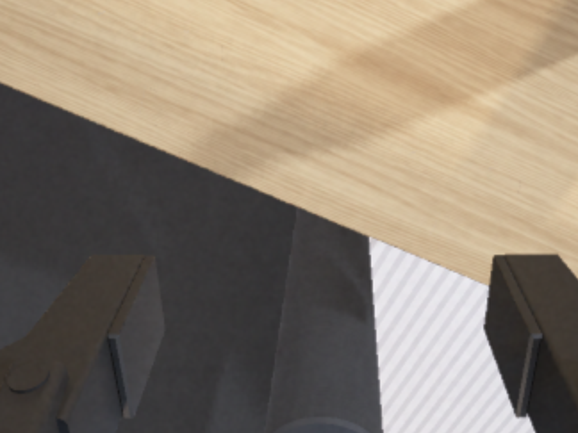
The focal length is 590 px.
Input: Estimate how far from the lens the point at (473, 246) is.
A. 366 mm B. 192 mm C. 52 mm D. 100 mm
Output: A
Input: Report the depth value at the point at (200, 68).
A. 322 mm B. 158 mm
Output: A
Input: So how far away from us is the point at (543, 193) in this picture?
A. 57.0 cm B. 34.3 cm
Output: B
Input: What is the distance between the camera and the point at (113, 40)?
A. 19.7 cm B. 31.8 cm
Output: B
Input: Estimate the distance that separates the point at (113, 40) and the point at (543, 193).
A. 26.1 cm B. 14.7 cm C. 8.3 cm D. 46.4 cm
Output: A
